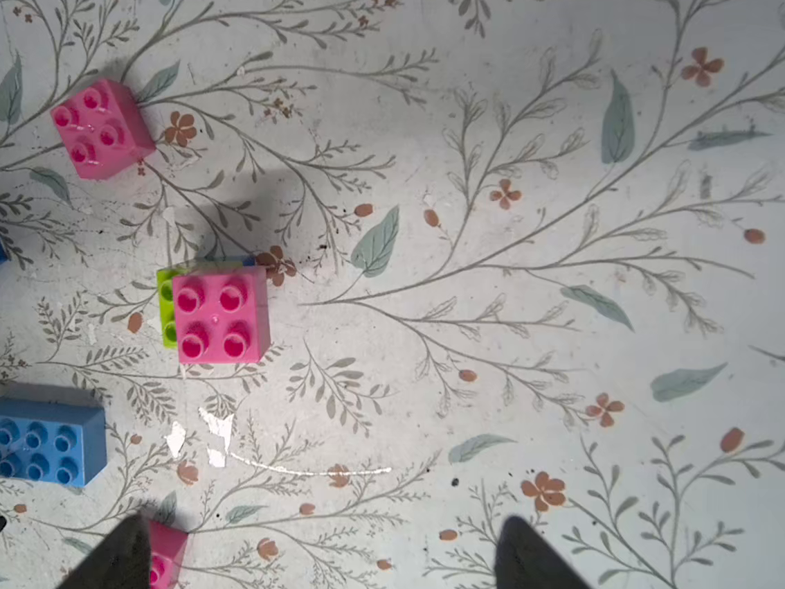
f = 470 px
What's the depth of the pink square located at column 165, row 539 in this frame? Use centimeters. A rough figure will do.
Approximately 25cm.
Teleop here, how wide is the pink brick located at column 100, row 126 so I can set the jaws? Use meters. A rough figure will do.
Approximately 0.04m.
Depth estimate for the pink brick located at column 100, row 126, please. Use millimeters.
Approximately 204mm.
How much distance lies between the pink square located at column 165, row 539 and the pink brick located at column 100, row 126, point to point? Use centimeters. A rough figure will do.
Approximately 20cm.
